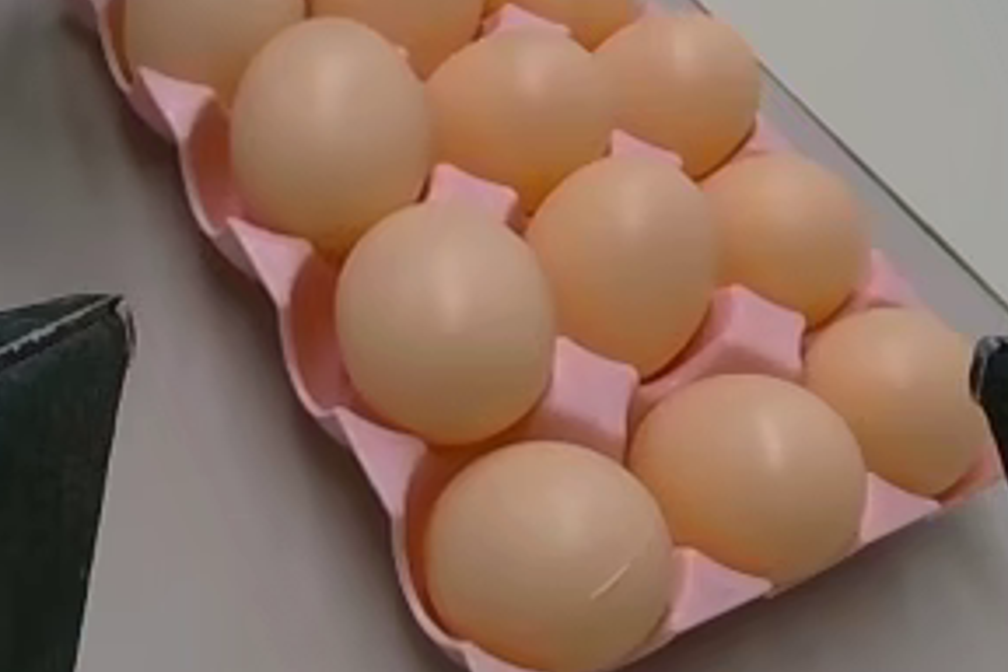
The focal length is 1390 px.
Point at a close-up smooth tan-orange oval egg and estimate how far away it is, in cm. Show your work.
Location: (327, 110)
Edge pixels: (232, 134), (428, 134)
Size in pixels = 428 − 232 = 196 px
Actual size ≈ 3.8 cm
Depth = focal length × actual size ÷ size in pixels = 1390 × 3.8 ÷ 196 = 26.9 cm
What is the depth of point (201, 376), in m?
0.280
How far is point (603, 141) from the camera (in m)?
0.297
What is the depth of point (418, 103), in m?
0.275
